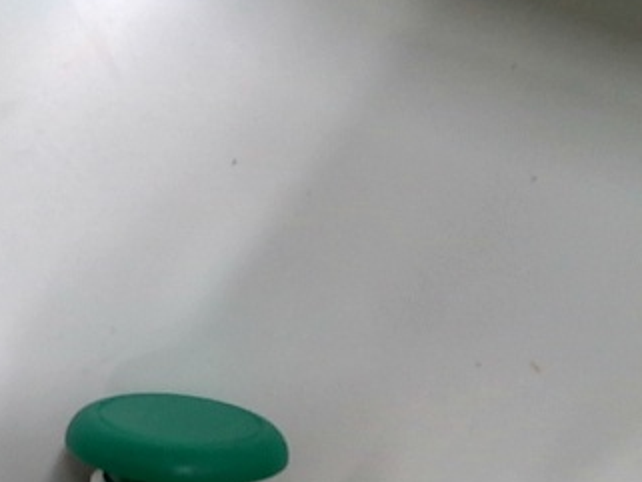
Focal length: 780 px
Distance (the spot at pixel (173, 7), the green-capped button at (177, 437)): 85 millimeters.
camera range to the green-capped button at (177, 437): 125 millimeters.
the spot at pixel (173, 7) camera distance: 157 millimeters.
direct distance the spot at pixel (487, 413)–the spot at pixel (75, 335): 89 millimeters.
